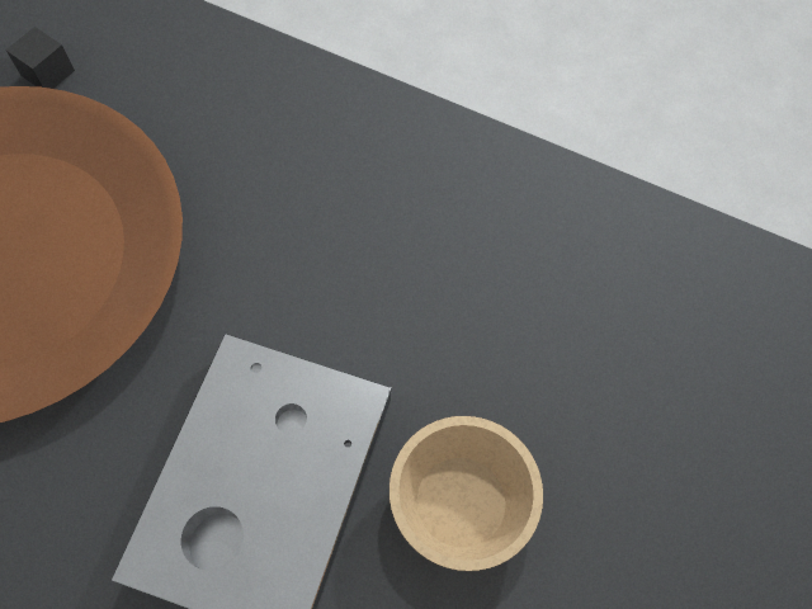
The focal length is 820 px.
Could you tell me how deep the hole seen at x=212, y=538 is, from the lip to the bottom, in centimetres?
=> 2.1 cm
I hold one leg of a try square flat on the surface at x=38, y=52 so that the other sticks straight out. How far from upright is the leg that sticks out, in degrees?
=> 1°
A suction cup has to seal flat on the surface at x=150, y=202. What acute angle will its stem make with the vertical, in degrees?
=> 28°
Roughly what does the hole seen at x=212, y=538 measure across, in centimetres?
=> 3.1 cm
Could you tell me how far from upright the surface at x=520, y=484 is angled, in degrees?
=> 19°
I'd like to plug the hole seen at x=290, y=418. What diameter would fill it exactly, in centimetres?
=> 1.7 cm
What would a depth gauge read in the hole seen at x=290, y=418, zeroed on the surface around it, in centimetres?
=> 1.0 cm
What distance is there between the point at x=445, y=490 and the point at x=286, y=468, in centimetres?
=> 8.6 cm
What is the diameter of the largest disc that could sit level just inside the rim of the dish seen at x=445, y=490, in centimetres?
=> 6.7 cm
